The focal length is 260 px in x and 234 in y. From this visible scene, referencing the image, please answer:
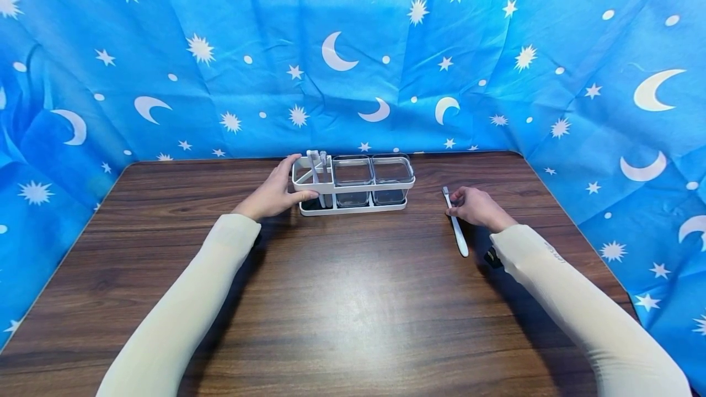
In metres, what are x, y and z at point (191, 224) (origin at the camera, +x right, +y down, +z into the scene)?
(-0.343, 0.060, 0.538)

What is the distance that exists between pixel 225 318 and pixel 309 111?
46.0cm

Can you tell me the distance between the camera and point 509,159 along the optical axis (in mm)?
682

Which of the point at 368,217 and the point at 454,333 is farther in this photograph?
the point at 368,217

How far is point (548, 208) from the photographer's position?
0.581 metres

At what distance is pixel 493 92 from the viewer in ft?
1.843

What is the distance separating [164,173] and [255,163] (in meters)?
0.209

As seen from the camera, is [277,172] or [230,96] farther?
[230,96]

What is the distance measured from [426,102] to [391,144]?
12.5 centimetres

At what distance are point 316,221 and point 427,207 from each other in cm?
24.0

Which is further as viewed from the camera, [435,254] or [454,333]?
[435,254]

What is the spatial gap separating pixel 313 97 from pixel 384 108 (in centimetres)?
15.3

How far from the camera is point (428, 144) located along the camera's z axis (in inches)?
25.17

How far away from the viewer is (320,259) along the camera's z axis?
483 millimetres

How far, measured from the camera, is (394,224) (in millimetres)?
534

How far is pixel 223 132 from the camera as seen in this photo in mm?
585

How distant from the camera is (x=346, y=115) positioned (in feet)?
1.897

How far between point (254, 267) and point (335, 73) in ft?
1.416

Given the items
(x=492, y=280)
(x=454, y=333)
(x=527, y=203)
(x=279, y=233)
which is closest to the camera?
(x=454, y=333)

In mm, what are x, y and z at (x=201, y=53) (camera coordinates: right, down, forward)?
(-279, -286, 464)

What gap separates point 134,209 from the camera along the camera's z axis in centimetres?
55.0

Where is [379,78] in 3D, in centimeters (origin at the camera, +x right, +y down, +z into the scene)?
(4.2, -26.0, 51.1)

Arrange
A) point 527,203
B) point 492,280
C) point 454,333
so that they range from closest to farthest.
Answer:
point 454,333 → point 492,280 → point 527,203
